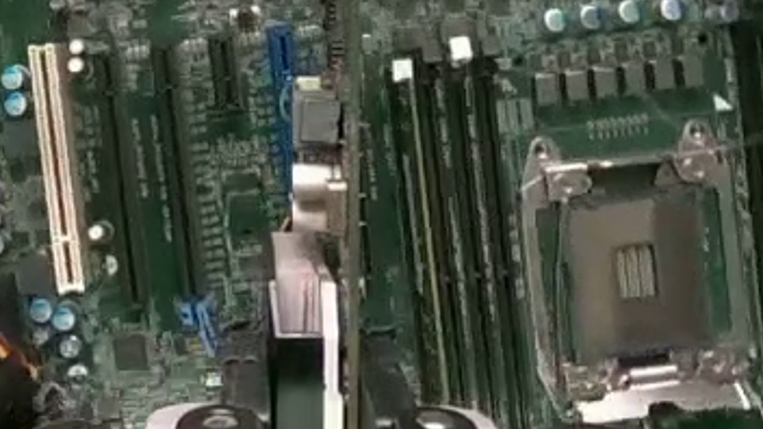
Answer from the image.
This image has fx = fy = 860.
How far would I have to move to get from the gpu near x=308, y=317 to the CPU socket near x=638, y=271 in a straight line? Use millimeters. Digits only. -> 205
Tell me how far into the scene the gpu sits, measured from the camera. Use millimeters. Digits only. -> 142
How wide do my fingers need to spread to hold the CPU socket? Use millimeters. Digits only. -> 77
